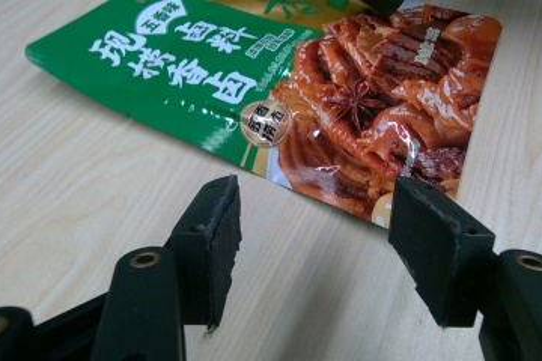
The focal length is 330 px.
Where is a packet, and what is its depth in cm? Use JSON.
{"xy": [324, 92], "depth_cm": 16.7}
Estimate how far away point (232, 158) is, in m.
0.158
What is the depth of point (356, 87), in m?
0.169
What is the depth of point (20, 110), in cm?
17.8
